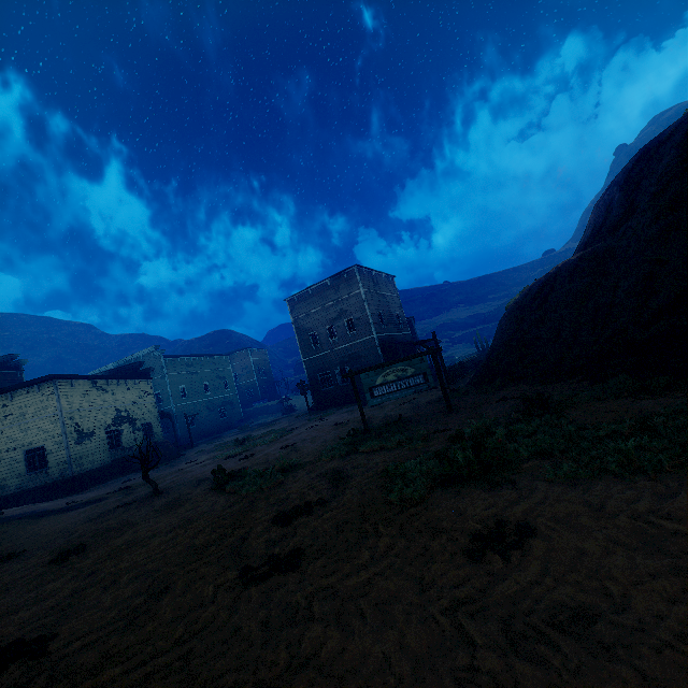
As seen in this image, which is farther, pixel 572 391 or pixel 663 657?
pixel 572 391

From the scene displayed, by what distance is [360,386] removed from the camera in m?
29.3

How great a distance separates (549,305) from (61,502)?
67.4 ft

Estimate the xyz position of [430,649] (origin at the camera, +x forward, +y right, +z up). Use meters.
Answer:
(2.36, 0.59, -2.10)

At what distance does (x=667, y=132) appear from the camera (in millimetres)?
10898

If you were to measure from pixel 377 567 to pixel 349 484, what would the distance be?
10.2 feet

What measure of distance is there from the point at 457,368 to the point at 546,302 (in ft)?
32.4

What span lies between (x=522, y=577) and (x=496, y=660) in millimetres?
822

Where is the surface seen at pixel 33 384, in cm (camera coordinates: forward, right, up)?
(2130, -1920, -250)

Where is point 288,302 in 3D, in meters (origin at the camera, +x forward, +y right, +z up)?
(32.94, -5.30, 3.96)

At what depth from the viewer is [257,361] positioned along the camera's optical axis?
225ft

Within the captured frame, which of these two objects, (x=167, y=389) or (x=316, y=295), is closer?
(x=316, y=295)

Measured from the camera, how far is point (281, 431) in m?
21.9

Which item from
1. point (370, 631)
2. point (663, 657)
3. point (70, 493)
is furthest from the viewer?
point (70, 493)

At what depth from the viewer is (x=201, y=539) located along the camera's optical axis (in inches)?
232

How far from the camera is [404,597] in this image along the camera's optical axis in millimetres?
2969

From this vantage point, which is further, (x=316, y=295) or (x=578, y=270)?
(x=316, y=295)

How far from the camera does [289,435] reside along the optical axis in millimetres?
18109

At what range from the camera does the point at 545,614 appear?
235 cm

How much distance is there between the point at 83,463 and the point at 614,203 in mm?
30521

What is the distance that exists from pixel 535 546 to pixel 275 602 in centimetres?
254

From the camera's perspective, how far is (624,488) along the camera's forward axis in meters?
3.70

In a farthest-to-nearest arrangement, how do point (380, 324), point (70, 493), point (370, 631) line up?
point (380, 324) → point (70, 493) → point (370, 631)
